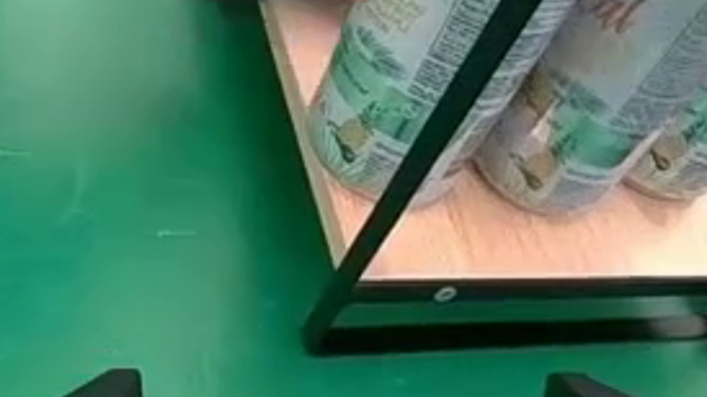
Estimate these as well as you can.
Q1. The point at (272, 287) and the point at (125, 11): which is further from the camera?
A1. The point at (125, 11).

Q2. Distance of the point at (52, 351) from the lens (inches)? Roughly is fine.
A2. 10 inches.

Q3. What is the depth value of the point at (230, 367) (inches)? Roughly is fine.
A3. 11 inches.

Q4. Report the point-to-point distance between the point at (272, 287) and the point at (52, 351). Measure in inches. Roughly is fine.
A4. 3 inches.

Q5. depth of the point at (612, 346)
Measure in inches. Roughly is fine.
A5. 14 inches.

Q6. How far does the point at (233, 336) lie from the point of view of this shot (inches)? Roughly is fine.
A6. 11 inches.

